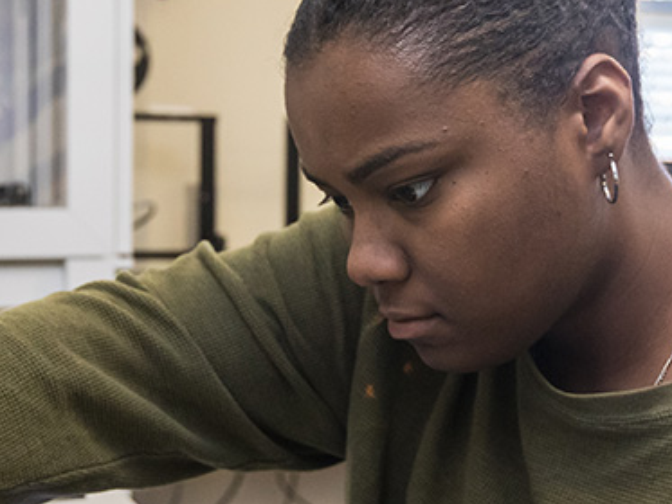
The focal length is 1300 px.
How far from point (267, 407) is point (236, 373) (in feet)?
0.17

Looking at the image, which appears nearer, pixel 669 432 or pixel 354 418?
pixel 669 432

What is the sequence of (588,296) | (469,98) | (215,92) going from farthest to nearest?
(215,92) → (588,296) → (469,98)

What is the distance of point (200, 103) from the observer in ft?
8.46

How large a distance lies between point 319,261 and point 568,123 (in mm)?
330

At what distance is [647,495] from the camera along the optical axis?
843 mm

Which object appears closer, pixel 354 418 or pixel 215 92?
pixel 354 418

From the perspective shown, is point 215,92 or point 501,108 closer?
point 501,108

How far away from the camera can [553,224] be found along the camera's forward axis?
83 cm

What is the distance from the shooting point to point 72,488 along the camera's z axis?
980 mm

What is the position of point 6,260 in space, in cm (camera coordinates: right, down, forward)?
(-42, 1, 162)

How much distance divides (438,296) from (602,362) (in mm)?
179

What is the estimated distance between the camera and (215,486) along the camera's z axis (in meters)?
2.63

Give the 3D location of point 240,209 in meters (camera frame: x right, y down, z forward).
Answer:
(-0.19, -0.09, 2.63)

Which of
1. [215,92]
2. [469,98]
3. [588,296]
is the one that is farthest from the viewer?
[215,92]

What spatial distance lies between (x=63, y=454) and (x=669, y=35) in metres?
2.44

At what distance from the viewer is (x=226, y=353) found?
1.05 m

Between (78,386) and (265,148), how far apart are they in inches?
66.9

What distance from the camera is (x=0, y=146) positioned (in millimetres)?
1682

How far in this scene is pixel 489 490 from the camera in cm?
96

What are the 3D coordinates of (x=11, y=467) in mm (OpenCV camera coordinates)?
(-235, 156, 925)

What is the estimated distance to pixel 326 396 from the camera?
112 centimetres

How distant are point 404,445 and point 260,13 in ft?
5.46
